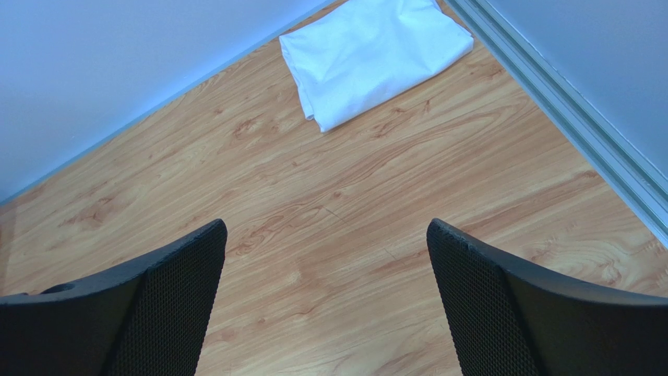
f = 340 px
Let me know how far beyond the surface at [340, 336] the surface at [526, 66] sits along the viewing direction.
approximately 63 mm
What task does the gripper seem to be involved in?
Folding or picking up cloth
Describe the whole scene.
A folded white cloth lies on a light brown wood-grain surface near the top of the view. Pale bluish surfaces border it at the upper left and upper right, with a grey strip along the right-hand edge. Two dark, textured gripper fingers reach in from the bottom corners, with nothing held between them.
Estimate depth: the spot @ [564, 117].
approximately 391 mm
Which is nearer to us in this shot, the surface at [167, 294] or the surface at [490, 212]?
the surface at [167, 294]
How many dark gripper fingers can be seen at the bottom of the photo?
There are two dark gripper fingers.
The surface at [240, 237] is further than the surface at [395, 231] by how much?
approximately 71 mm
